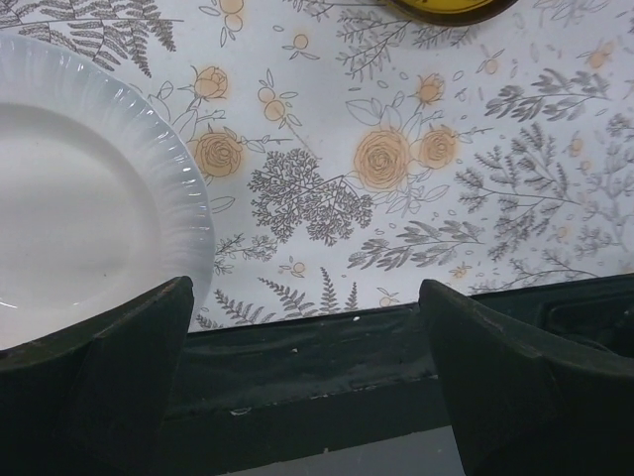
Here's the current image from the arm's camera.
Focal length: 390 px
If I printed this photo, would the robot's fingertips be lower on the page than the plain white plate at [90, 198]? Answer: yes
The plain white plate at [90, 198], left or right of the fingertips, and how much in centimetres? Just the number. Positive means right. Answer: -12.0
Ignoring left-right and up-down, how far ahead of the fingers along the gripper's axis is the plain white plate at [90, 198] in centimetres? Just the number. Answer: 7.2
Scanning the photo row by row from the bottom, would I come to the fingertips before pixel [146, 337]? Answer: no
